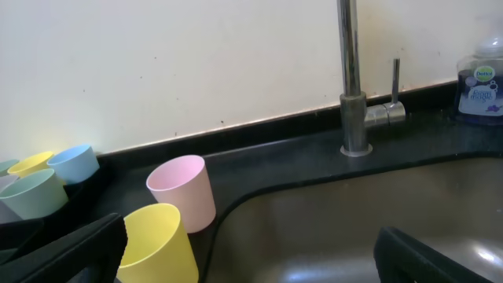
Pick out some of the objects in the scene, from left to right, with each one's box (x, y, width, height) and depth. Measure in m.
1. light green cup: [0, 169, 68, 50], 0.389 m
2. black tray: [0, 164, 113, 101], 0.389 m
3. yellow cup: [7, 152, 47, 26], 0.501 m
4. light blue cup: [47, 145, 52, 40], 0.463 m
5. yellow cup: [117, 204, 82, 79], 0.212 m
6. pink cup: [146, 155, 70, 78], 0.355 m
7. metal sink: [206, 159, 297, 124], 0.410 m
8. metal faucet: [338, 0, 68, 157], 0.376 m
9. soap bottle: [454, 19, 49, 106], 0.384 m

